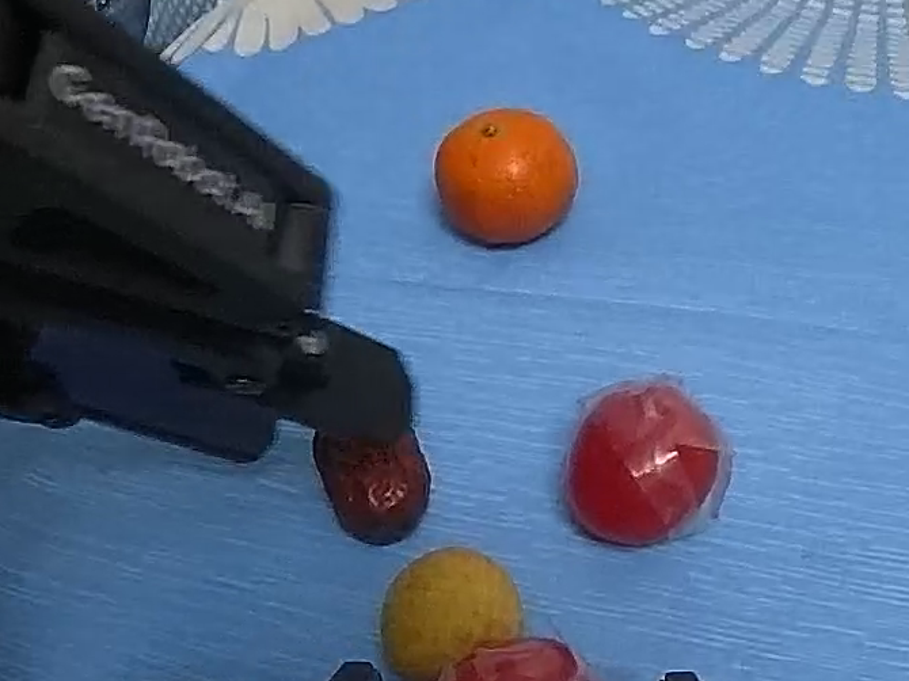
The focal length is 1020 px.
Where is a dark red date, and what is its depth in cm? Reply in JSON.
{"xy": [375, 483], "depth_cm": 20.9}
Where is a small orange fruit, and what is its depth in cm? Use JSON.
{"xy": [502, 171], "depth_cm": 25.8}
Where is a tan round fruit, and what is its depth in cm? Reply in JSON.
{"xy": [449, 607], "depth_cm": 18.3}
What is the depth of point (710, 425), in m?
0.20
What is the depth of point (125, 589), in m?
0.22
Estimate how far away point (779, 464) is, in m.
0.22
